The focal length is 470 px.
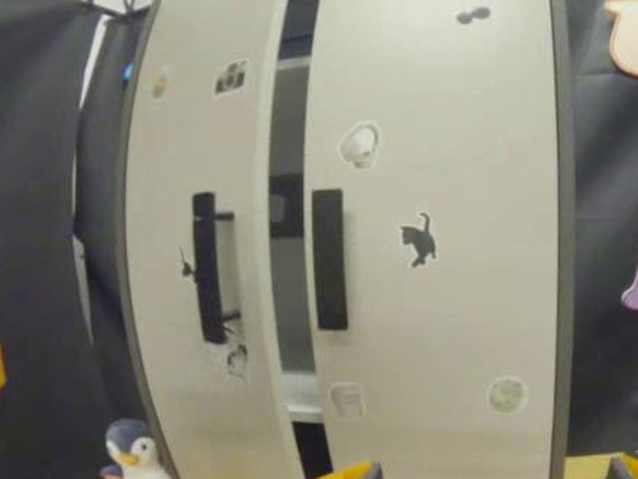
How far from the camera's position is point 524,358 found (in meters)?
0.395

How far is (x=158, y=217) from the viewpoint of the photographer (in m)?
0.483

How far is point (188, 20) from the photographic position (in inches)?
18.94

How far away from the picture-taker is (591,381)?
84.1 centimetres

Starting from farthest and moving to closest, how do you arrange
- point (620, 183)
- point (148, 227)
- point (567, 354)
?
point (620, 183), point (148, 227), point (567, 354)

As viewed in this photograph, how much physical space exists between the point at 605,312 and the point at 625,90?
22.93 inches

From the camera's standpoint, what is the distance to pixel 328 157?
42.5 centimetres

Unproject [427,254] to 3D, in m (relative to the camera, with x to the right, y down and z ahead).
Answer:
(0.100, 0.015, 0.410)

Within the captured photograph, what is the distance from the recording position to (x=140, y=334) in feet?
1.690

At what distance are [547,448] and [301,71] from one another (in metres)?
0.589

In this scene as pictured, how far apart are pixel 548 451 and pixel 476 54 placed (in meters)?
0.476

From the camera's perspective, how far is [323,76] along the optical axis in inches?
16.82

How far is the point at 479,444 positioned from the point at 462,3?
520mm

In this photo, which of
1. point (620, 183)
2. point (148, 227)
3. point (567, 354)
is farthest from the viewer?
point (620, 183)

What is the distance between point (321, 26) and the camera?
1.420 feet

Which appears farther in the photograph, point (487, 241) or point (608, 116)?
point (608, 116)

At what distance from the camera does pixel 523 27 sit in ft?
1.258

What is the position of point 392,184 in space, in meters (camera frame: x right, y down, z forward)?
(0.065, -0.057, 0.414)

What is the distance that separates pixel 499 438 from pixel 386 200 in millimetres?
297

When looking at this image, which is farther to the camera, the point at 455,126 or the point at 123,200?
the point at 123,200

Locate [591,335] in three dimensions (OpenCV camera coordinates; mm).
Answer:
(583, 235, 839)

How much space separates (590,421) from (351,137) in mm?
931
